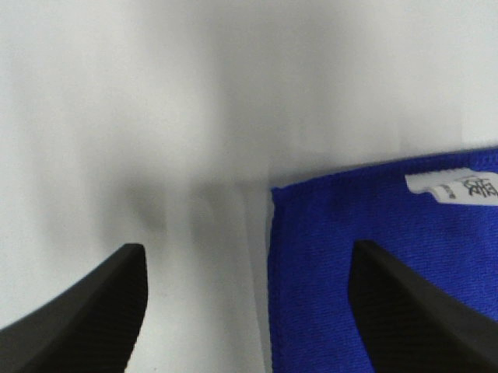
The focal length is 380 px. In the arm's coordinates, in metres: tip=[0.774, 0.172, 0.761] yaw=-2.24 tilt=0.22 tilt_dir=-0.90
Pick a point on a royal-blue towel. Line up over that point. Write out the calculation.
Royal-blue towel: pixel (447, 241)
Spot straight below the gripper: (241, 235)
Gap right in the picture ≈ 0.084 m
Gap up in the picture ≈ -0.002 m
Picture right, in the arm's axes = (cos(yaw), sin(yaw)) = (cos(-2.24), sin(-2.24)) = (-0.620, -0.784)
Picture up, in the arm's axes = (-sin(yaw), cos(yaw)) = (0.784, -0.620)
Move = gap right × picture right + gap up × picture up = 0.084 × (-0.620, -0.784) + (-0.002) × (0.784, -0.620) = (-0.054, -0.065) m
Goal = tip + move = (0.774, 0.172) + (-0.054, -0.065) = (0.720, 0.107) m
Distance to move = √((-0.054)² + (-0.065)²) = 0.085 m
Lined up before the move (within 0.02 m)? 0.085 ≥ 0.02, so no
